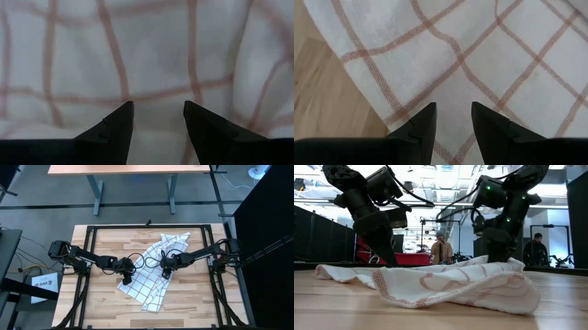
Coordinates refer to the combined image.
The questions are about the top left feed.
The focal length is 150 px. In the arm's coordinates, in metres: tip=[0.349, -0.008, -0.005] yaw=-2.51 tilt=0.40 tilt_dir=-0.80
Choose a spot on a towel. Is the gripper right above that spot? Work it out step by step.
Towel: at (156, 98)
Going straight down, the gripper lands at: (159, 106)
Error right in the image ~ -0.002 m
Error up in the image ~ 0.007 m
Image right, in the arm's axes = (cos(yaw), sin(yaw)) = (cos(-2.51), sin(-2.51)) = (-0.807, -0.590)
Image up, in the arm's axes = (-sin(yaw), cos(yaw)) = (0.590, -0.807)
Move = error right * image right + error up * image up = -0.002 * (-0.807, -0.590) + 0.007 * (0.590, -0.807) = (0.006, -0.004) m
Goal = tip + move = (0.349, -0.008) + (0.006, -0.004) = (0.355, -0.012) m
Length of the move = sqrt(0.006**2 + (-0.004)**2) = 0.007 m
Lined up (within 0.02 m)? 0.007 < 0.02, so yes
